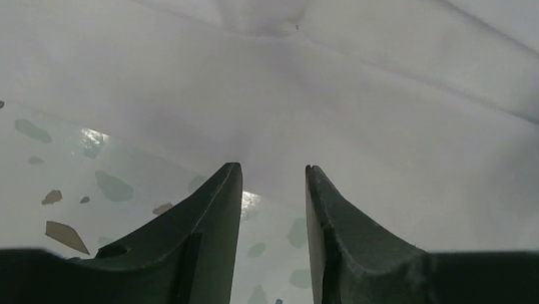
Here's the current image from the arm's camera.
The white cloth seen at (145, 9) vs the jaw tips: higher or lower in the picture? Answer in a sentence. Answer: In the picture, the white cloth seen at (145, 9) appears higher than the jaw tips.
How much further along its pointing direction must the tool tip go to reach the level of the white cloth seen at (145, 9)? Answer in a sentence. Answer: Looking down the gripper's axis, the fingertips are behind the white cloth seen at (145, 9) by 0.074 m.
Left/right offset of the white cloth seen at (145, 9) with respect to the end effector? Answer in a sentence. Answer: Centering the tool tip on the white cloth seen at (145, 9) calls for a sideways translation of 0.060 m left.
